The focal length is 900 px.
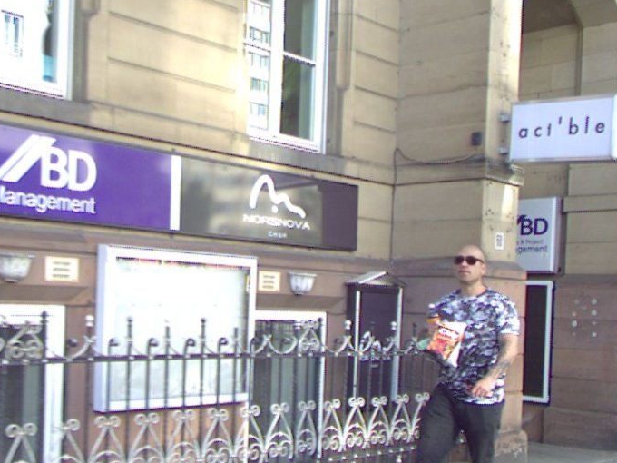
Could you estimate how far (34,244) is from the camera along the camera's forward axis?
5.48 m

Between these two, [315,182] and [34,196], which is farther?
[315,182]

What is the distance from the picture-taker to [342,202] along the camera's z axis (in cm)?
801

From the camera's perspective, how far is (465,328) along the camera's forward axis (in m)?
5.47

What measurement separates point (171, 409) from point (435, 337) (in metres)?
2.00

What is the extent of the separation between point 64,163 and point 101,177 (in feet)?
1.01

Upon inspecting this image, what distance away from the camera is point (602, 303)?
34.2 ft

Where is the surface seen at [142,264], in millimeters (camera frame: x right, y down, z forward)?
(-1137, 210, 6097)

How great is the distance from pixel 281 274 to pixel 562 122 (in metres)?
2.63

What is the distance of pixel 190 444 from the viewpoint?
6.39 meters

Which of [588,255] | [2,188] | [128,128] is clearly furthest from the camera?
[588,255]

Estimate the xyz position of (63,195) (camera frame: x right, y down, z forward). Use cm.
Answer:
(-158, -23, 568)

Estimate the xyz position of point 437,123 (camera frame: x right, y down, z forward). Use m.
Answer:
(1.10, -0.91, 8.46)

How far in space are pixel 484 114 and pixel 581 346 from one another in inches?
138

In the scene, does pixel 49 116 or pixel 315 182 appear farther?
pixel 315 182

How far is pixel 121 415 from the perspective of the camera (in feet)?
19.5

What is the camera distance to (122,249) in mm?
5888

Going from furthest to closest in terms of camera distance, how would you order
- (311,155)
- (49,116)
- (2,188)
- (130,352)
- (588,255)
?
(588,255) → (311,155) → (49,116) → (2,188) → (130,352)

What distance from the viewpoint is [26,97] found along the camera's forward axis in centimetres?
553

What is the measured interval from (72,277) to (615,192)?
22.3 feet

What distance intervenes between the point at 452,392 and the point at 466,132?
3272 millimetres

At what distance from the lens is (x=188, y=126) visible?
21.6 ft

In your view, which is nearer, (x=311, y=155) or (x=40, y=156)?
(x=40, y=156)
